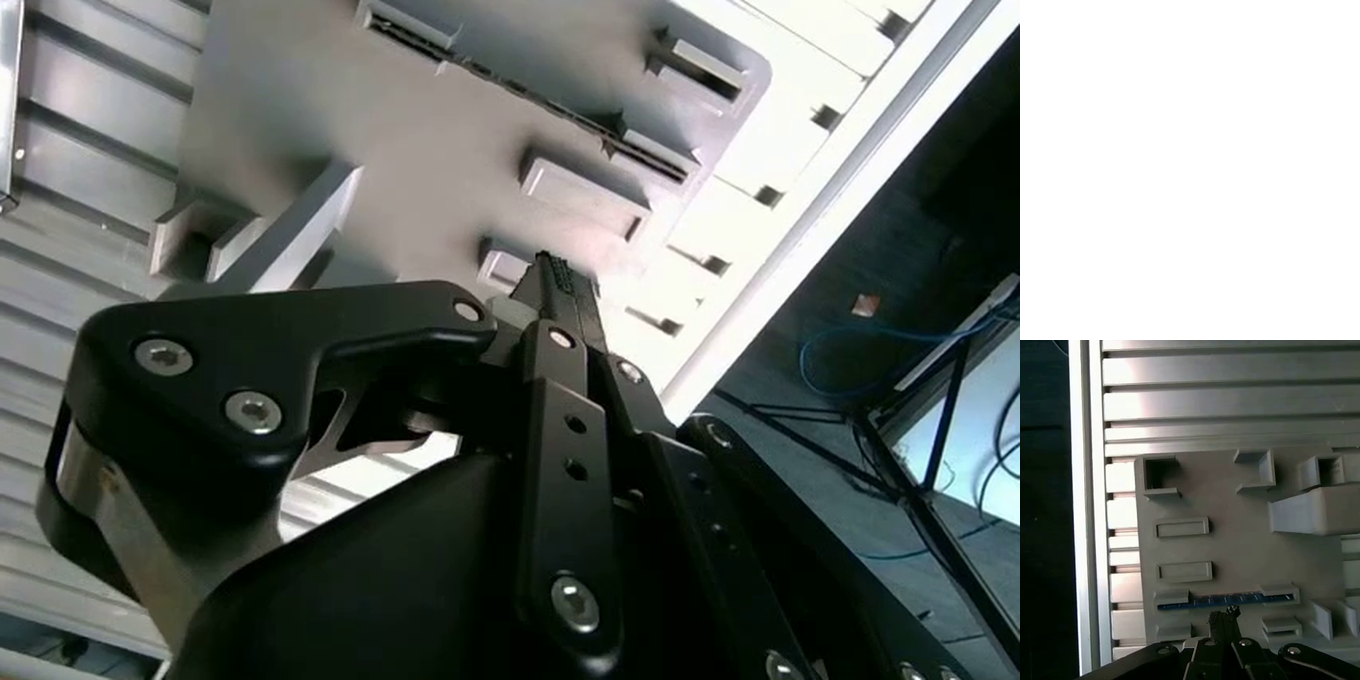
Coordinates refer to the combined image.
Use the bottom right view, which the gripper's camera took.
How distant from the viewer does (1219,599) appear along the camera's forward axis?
0.286 metres

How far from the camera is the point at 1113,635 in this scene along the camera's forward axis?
0.304m

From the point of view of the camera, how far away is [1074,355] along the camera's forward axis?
1.046 feet

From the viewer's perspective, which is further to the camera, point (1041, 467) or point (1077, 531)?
point (1041, 467)

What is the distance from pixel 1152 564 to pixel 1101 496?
9.2 cm

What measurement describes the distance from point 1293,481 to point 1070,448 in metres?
1.045

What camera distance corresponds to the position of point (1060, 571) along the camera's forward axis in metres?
1.116

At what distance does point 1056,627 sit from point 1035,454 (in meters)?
0.692

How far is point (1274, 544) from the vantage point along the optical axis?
296 mm

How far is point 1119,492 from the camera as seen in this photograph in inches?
12.28

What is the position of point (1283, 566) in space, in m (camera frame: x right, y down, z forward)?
(0.100, 0.060, 0.295)

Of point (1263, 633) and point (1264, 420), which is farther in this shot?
point (1264, 420)

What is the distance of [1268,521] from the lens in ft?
0.974

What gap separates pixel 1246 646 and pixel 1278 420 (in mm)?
264

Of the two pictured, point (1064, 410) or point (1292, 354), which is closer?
point (1292, 354)

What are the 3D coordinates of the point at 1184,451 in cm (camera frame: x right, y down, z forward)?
(-0.5, -6.4, 31.0)

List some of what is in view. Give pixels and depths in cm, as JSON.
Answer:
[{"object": "holder", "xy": [1240, 553], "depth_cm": 29.7}]

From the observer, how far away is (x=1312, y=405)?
1.014 ft
